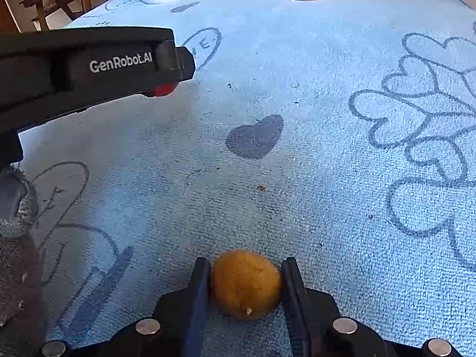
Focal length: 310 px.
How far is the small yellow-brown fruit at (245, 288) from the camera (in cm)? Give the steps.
Actual span ≈ 2.5 cm
Edge pixels: (244, 320), (247, 250)
Span in pixels = √((247 - 244)² + (320 - 250)²) = 70 px
Depth = focal length · actual span / span in pixels = 310 · 2.5 / 70 = 11.1 cm
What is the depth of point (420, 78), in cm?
18.2
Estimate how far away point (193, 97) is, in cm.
21.0
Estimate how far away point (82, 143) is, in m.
0.204
